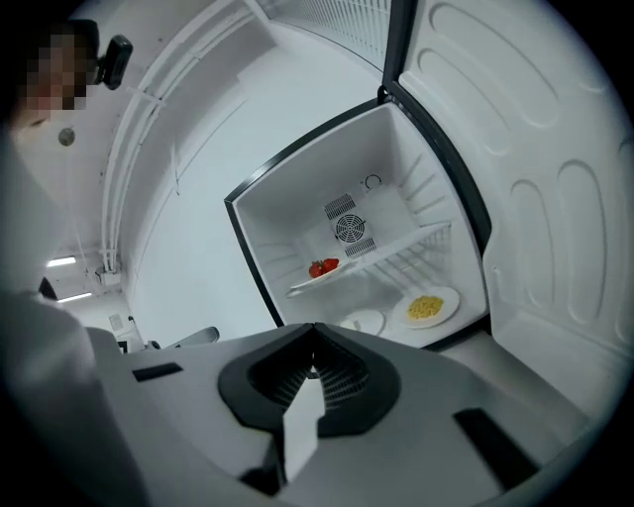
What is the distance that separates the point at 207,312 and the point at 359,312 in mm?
1133

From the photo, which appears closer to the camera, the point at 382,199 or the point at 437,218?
the point at 437,218

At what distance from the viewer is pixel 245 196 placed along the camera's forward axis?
292 mm

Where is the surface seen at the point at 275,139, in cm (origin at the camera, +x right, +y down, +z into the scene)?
(-20.1, -55.8, 62.8)

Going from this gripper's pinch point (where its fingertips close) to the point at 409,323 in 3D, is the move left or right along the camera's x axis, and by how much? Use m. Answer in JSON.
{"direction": "right", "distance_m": 0.200}

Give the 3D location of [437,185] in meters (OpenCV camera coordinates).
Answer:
(0.207, -0.113, 0.203)

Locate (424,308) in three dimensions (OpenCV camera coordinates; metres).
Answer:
(0.233, 0.123, 0.270)

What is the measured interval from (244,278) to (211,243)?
351 millimetres

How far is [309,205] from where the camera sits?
452 mm

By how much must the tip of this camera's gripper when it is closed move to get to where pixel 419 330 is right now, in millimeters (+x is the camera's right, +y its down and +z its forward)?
(207, 101, 131)

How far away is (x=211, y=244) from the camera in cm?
84.5

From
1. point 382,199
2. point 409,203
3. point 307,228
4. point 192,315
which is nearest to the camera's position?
point 409,203

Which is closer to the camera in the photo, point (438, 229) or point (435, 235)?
point (438, 229)

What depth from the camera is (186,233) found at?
95.3 centimetres

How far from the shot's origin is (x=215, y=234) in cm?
82.2

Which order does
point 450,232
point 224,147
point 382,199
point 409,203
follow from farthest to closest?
point 224,147 > point 382,199 > point 409,203 > point 450,232

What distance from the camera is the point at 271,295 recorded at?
0.29m

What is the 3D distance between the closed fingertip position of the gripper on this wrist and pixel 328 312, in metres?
0.39

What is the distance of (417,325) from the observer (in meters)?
0.24

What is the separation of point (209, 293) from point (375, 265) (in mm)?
1081

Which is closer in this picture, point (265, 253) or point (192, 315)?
point (265, 253)

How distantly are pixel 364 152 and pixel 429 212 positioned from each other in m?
0.20

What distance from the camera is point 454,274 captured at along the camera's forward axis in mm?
259

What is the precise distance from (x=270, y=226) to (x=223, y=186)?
2.178ft

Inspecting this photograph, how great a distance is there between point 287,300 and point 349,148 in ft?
1.16

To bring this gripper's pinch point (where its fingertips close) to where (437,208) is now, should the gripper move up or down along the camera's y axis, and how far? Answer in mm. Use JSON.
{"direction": "up", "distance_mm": 135}

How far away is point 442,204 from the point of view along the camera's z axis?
21.4 centimetres
